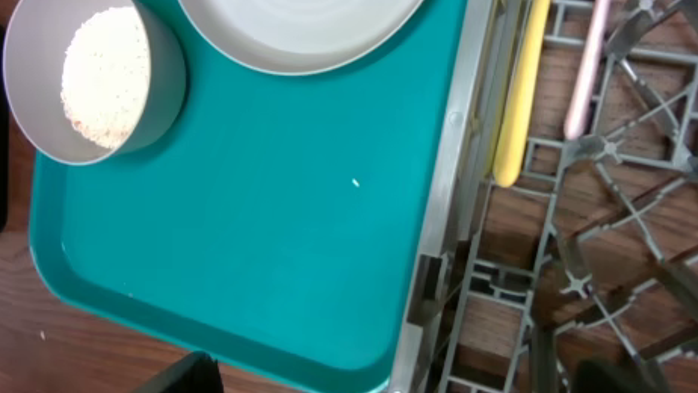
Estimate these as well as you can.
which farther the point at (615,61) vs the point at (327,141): the point at (327,141)
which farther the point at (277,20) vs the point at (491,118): the point at (277,20)
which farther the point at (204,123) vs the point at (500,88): the point at (204,123)
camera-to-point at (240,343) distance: 34 cm
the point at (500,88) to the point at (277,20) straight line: 16 cm
